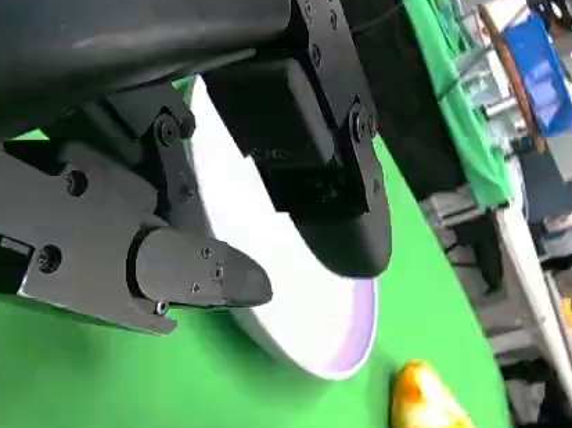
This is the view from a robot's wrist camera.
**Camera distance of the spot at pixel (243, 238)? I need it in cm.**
28.9 cm

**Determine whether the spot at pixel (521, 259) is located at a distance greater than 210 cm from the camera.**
no

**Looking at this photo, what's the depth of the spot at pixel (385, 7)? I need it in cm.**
88.4 cm

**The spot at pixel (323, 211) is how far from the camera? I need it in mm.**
143 mm

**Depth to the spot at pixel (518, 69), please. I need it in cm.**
104.1 cm

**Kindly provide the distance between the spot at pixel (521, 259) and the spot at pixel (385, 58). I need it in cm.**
57.3 cm

